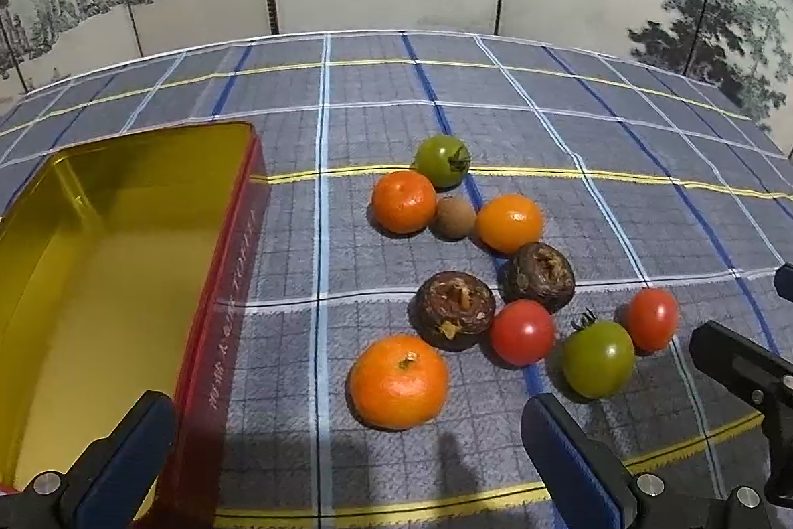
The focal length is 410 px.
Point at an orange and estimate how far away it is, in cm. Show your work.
Location: (400, 378)
Opposite edges: (351, 399), (445, 365)
Size in pixels = sqrt((445 - 351)^2 + (399 - 365)^2) = 100 px
Physical size: about 4.0 cm
Depth = focal length * physical size / size in pixels = 410 * 4.0 / 100 = 16.4 cm
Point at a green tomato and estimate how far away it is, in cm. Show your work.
Location: (441, 158)
Opposite edges: (423, 141), (463, 178)
Size in pixels = sqrt((463 - 423)^2 + (178 - 141)^2) = 54 px
Physical size: about 3.5 cm
Depth = focal length * physical size / size in pixels = 410 * 3.5 / 54 = 26.6 cm
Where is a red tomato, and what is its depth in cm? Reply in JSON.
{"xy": [522, 330], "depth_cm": 17.1}
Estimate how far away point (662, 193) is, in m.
0.27
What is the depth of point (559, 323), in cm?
19.9
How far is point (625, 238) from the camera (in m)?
0.24
